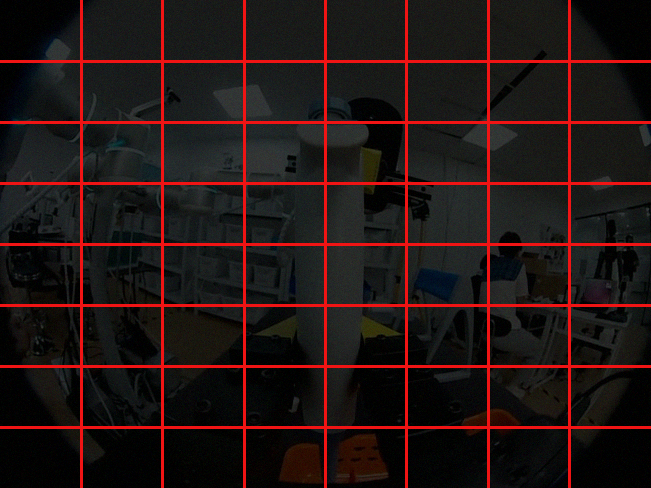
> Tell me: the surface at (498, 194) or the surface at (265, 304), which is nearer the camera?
the surface at (265, 304)
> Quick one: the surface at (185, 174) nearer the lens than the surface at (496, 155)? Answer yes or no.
no
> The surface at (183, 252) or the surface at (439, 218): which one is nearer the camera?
the surface at (183, 252)
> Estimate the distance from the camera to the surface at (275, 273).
7.6 feet
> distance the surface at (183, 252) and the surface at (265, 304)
4.2 feet
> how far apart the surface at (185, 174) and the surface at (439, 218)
13.3 feet
